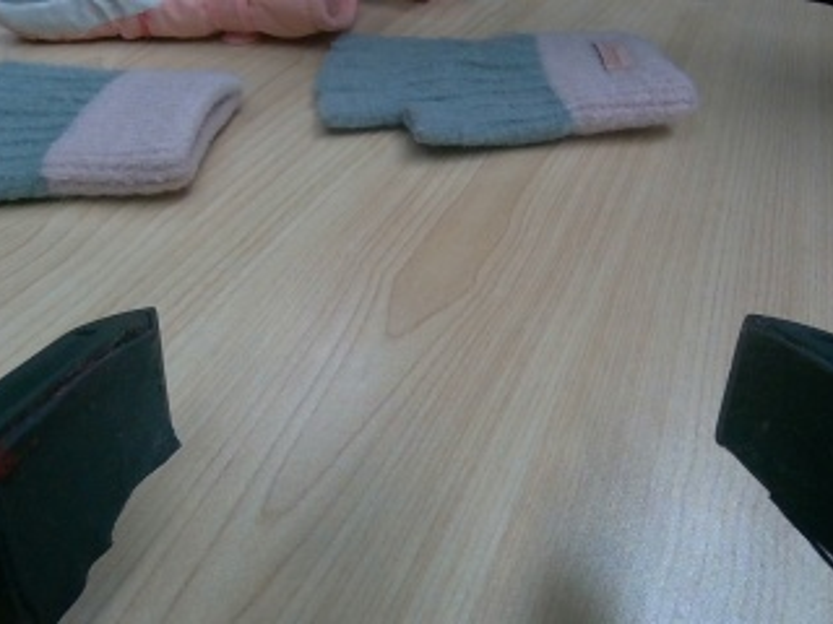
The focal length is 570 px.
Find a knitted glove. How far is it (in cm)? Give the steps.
Location: (514, 89)
Edge pixels: (316, 89), (693, 89)
Size in the image = 693 - 316 = 377 px
Physical size: about 16.0 cm
Distance from the camera = focal length * physical size / size in the image = 570 * 16.0 / 377 = 24.2 cm
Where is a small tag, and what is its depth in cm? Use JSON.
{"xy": [615, 55], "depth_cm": 25.0}
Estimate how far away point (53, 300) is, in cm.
17.0
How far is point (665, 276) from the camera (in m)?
0.180
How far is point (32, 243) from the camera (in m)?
0.189
